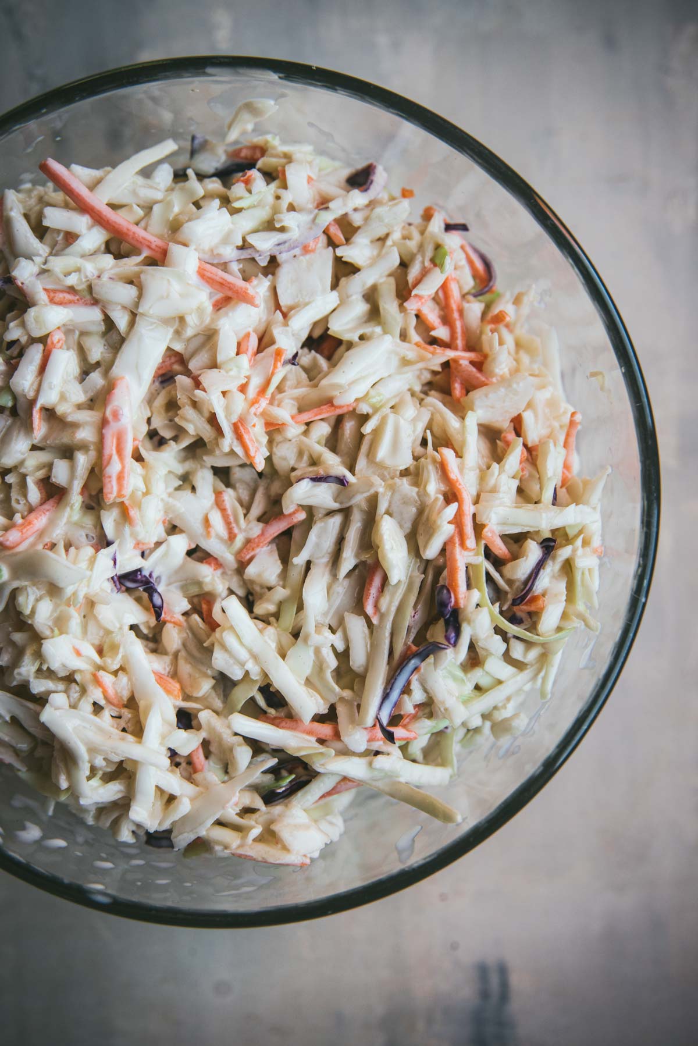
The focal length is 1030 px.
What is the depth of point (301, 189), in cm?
25.1
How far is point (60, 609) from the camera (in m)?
0.228
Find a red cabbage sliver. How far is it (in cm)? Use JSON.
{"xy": [402, 683], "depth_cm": 24.1}
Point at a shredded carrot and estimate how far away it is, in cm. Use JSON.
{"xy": [137, 232], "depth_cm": 23.7}
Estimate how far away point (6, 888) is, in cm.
32.6
